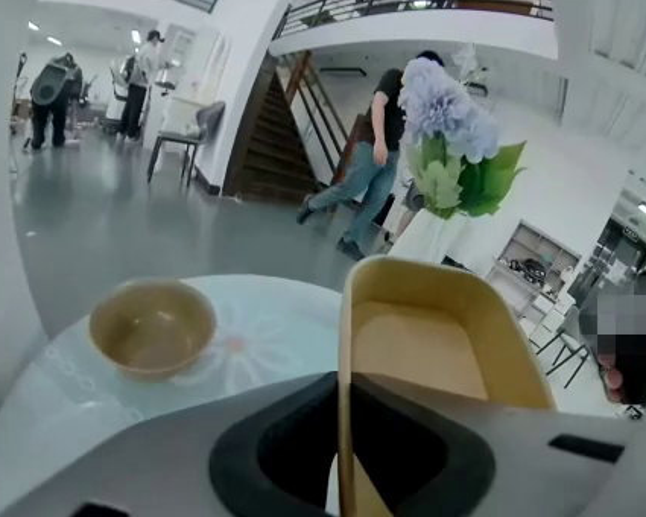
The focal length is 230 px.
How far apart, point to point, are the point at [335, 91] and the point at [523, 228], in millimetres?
Roughly 3833 mm.
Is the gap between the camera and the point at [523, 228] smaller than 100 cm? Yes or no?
No.
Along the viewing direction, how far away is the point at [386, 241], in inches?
Roughly 114.5 in.
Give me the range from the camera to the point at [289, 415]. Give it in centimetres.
Roughly 7.2 cm.
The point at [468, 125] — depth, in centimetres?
Roughly 17.4 cm.
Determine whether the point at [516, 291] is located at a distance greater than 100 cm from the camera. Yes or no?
Yes.
